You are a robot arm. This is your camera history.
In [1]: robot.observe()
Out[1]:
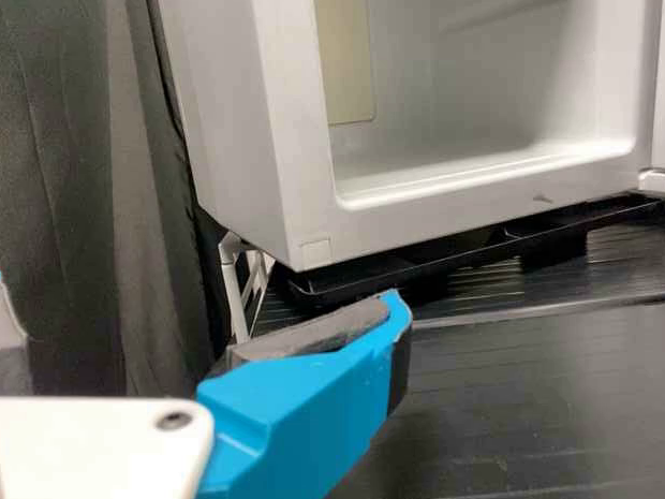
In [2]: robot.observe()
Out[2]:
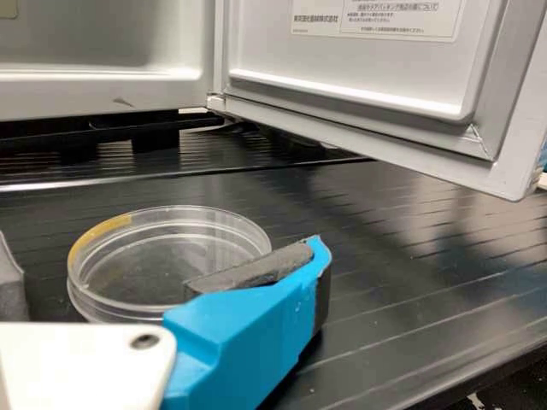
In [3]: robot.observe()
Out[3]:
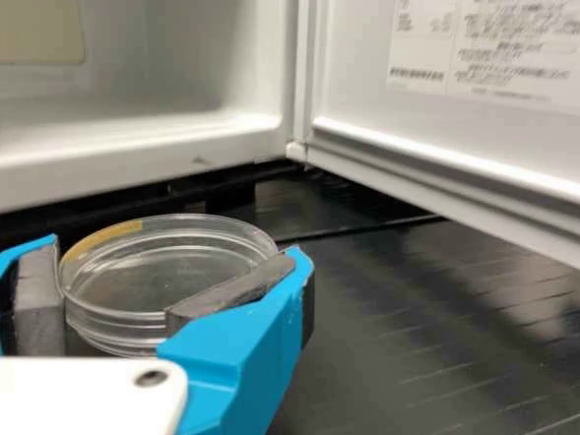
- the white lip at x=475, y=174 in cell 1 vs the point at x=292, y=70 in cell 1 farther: white lip at x=475, y=174 in cell 1
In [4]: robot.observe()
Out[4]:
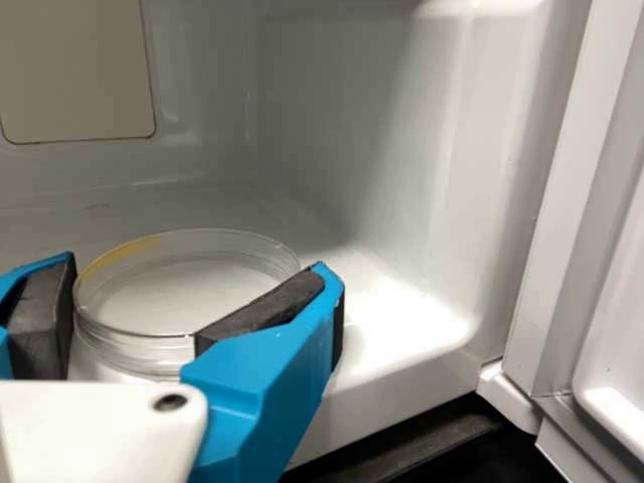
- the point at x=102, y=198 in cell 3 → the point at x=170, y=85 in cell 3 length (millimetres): 292
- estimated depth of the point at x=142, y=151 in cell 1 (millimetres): 700
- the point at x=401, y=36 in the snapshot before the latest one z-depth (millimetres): 318
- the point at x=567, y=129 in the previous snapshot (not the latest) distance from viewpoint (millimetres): 235
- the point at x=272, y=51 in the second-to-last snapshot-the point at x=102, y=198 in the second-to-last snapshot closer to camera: point at x=102, y=198 in the second-to-last snapshot
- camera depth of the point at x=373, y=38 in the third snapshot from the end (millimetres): 272
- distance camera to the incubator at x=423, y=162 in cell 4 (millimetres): 192
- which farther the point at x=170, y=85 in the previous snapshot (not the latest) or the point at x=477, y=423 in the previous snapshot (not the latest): point at x=170, y=85 in the previous snapshot (not the latest)
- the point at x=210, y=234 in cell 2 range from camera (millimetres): 223
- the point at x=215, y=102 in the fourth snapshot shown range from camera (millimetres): 361
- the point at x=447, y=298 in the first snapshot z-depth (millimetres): 318
